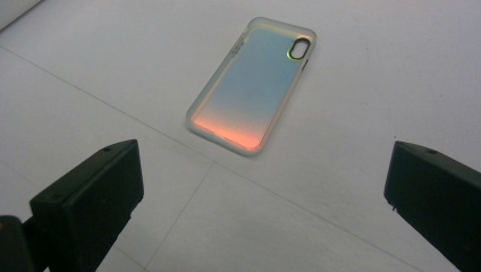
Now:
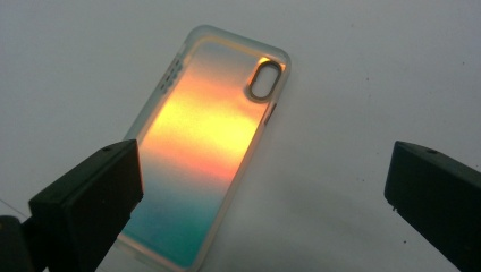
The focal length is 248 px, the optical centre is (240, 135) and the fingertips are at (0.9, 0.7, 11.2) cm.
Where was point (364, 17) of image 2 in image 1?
[364, 14]
